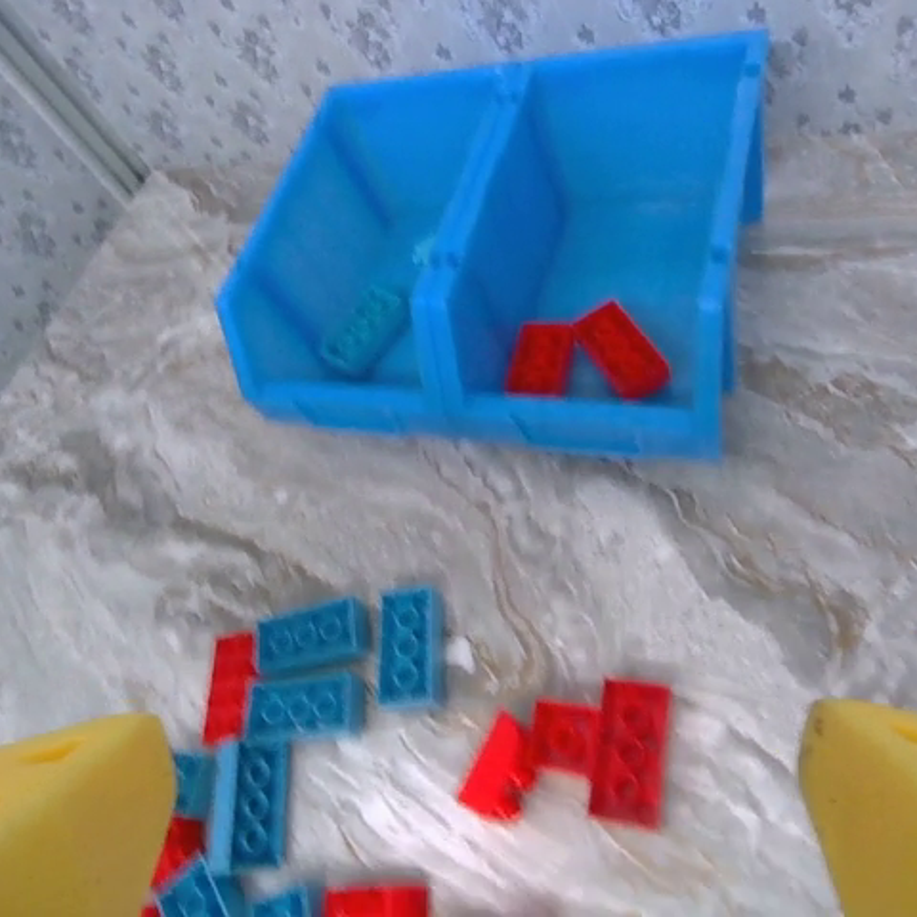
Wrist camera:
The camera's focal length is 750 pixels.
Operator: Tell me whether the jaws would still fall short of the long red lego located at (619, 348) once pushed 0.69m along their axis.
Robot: no
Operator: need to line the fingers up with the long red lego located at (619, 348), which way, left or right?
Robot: The long red lego located at (619, 348) lies to the gripper's right.
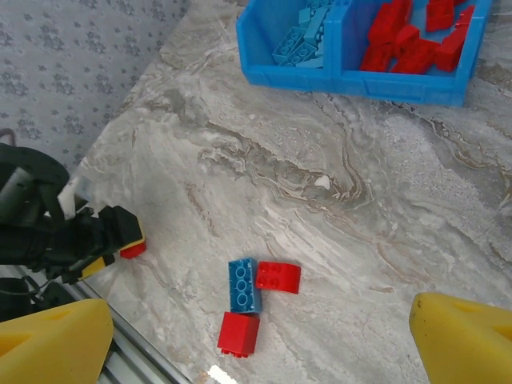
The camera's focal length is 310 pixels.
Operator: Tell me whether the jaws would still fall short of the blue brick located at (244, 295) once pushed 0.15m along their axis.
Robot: yes
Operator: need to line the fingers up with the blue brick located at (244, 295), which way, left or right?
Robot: The blue brick located at (244, 295) lies to the gripper's left.
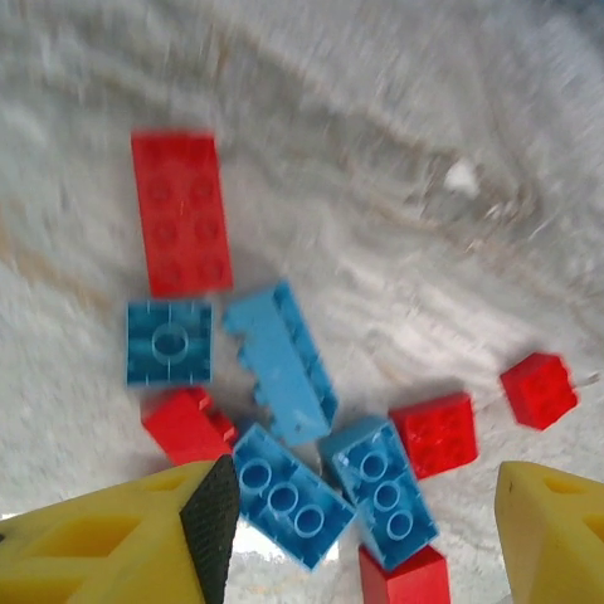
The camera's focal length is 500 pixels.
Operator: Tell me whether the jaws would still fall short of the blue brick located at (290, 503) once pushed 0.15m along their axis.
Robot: no
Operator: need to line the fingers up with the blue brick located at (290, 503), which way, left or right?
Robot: The blue brick located at (290, 503) lies to the gripper's left.
